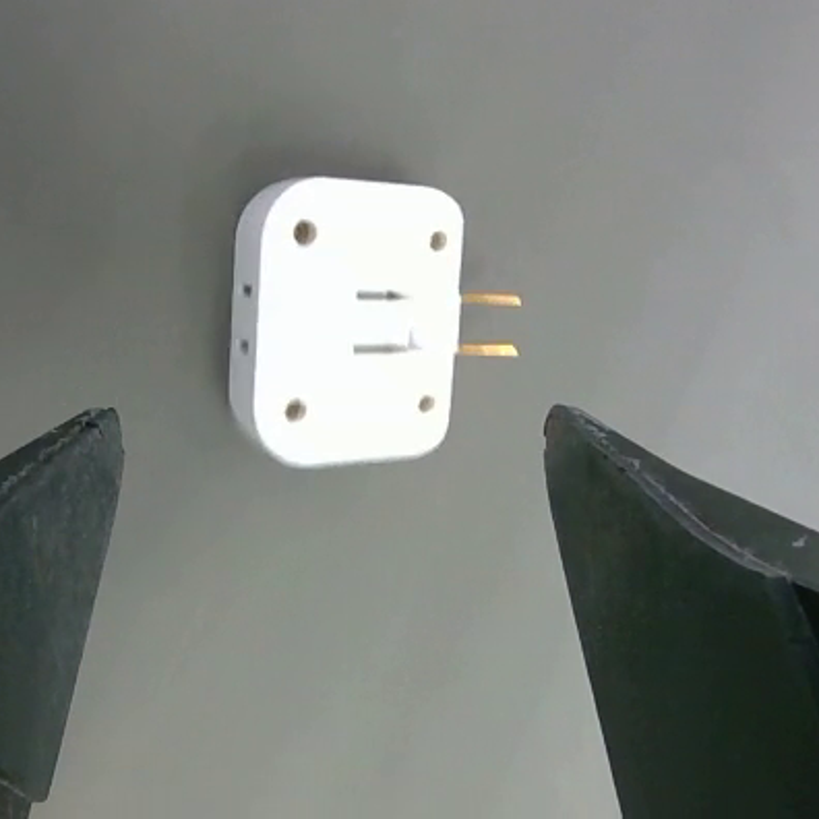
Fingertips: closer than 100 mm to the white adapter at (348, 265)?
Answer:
Yes.
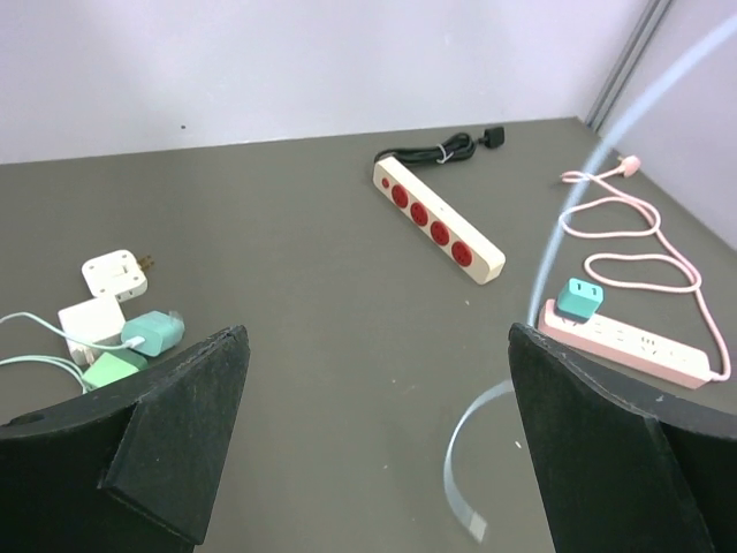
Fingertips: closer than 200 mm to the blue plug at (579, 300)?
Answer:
No.
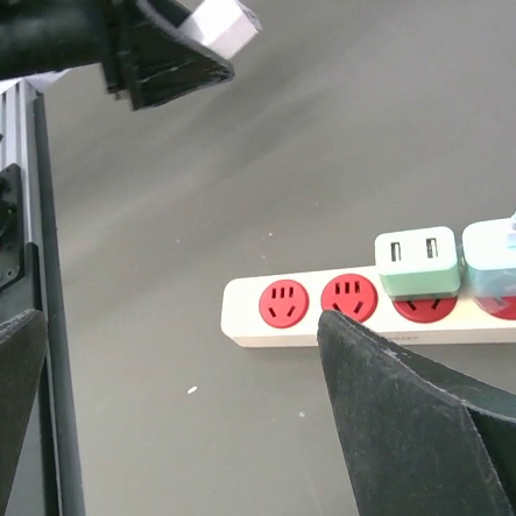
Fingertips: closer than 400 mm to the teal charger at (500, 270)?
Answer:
Yes.
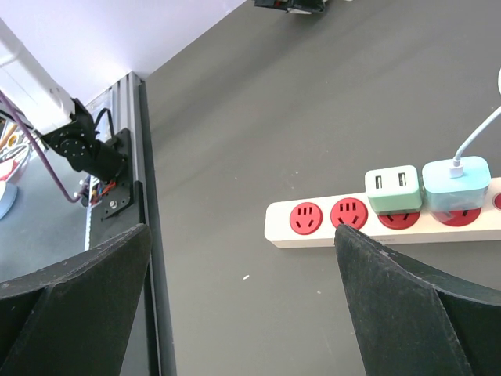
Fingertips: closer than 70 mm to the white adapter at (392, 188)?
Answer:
No.
